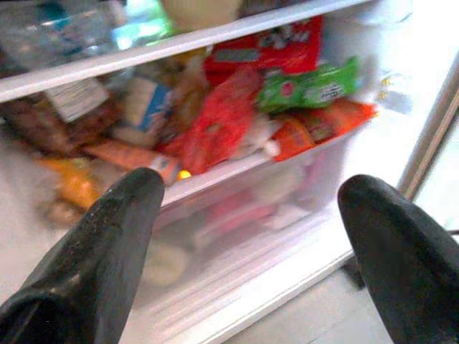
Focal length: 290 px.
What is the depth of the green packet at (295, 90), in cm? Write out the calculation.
Physical size ≈ 17.1 cm
Edges: (255, 100), (358, 77)
Size in the image = √((358 − 255)² + (100 − 77)²) = 106 px
Depth = focal length × physical size / size in the image = 290 × 17.1 / 106 = 46.8 cm
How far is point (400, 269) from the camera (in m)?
0.070
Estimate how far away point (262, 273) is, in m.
0.617
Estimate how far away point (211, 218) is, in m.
0.578
